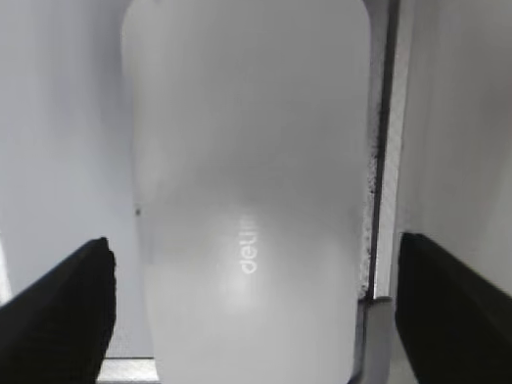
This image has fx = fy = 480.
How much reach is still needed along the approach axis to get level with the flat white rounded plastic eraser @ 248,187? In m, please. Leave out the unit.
0.020

